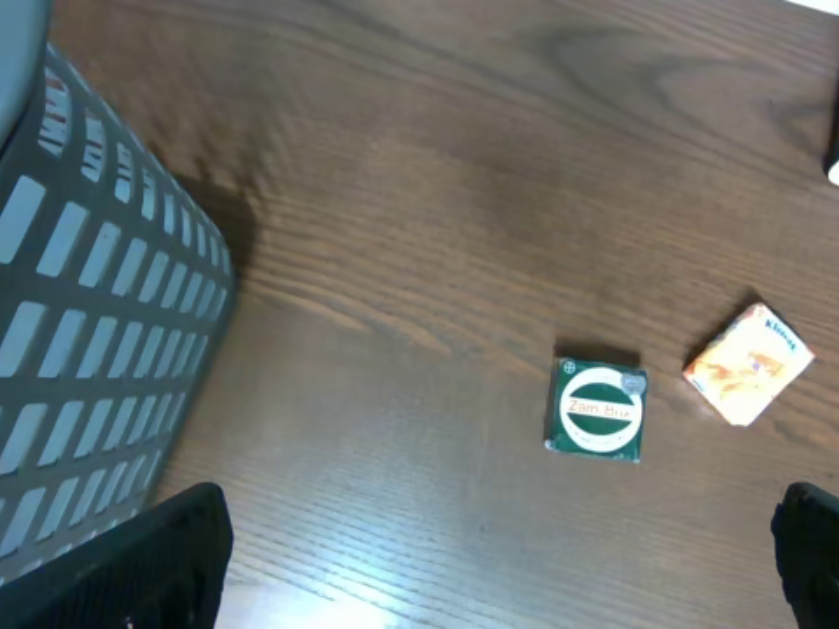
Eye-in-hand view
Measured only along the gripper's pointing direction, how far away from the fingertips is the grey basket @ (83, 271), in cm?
12.1
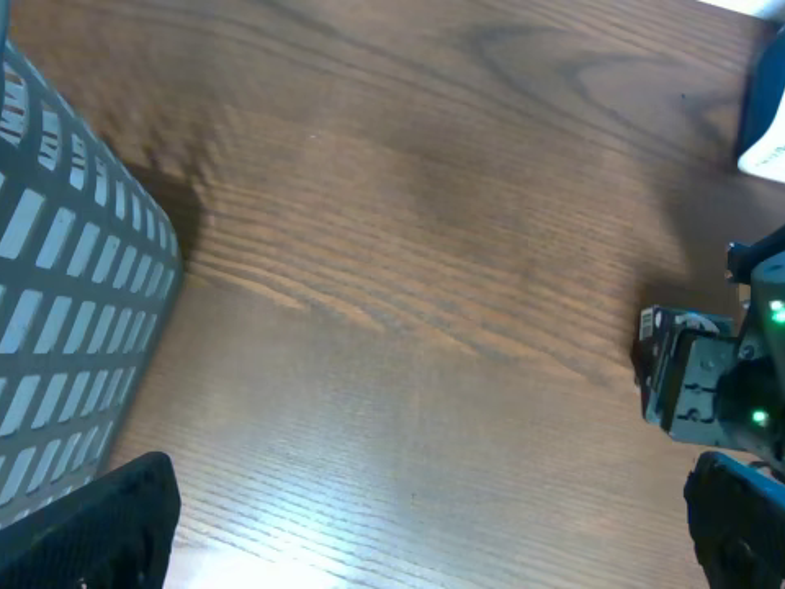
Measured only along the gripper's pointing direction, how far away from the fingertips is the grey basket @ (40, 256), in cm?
12.1
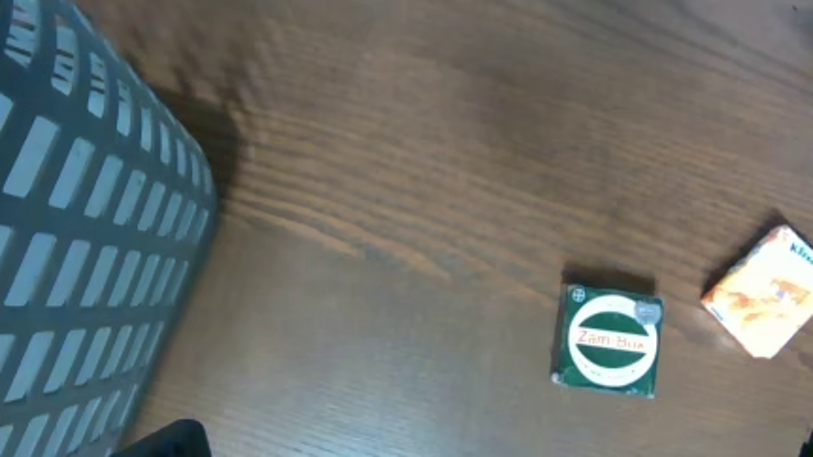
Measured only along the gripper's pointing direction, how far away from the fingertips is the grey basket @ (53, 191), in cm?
12.1
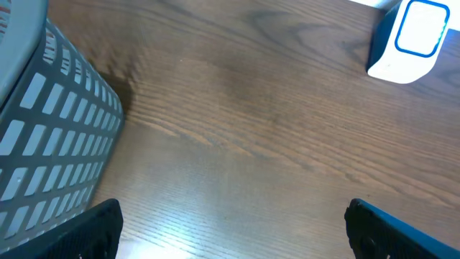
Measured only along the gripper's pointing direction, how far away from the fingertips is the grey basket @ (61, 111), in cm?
12.1
